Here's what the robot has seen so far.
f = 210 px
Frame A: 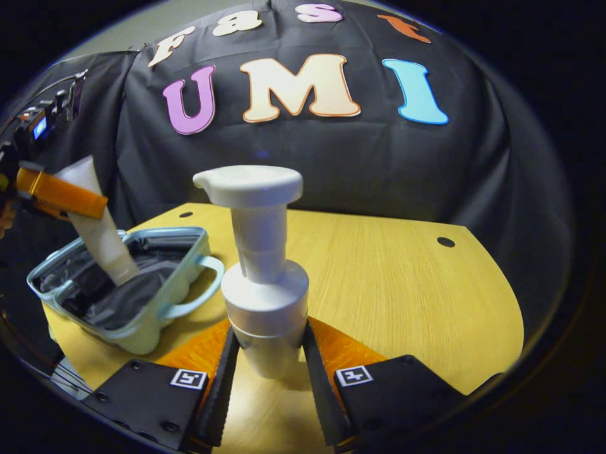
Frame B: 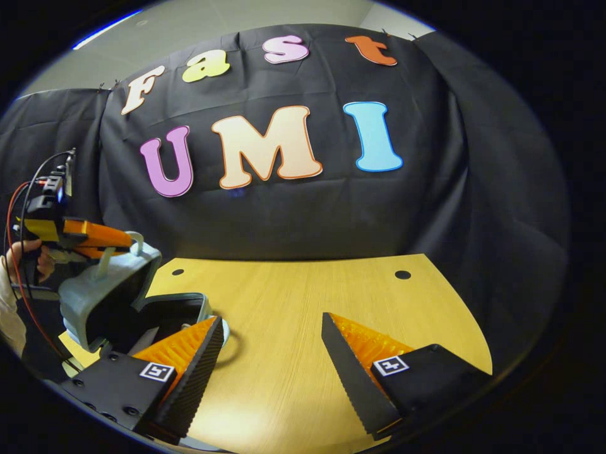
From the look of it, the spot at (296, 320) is 47 centimeters from the camera.
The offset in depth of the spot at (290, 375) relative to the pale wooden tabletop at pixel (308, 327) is -14 centimeters.
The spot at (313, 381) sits 28 centimeters from the camera.
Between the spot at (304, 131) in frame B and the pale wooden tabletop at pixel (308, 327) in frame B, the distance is 72 centimeters.
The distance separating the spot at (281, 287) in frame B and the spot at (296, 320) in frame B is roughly 17 centimeters.
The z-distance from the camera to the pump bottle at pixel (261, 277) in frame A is 8 centimeters.
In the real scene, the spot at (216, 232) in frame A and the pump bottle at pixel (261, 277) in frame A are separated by 53 centimeters, point to point.
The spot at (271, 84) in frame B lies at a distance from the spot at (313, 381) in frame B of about 108 centimeters.
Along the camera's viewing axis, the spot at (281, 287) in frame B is 63 centimeters out.
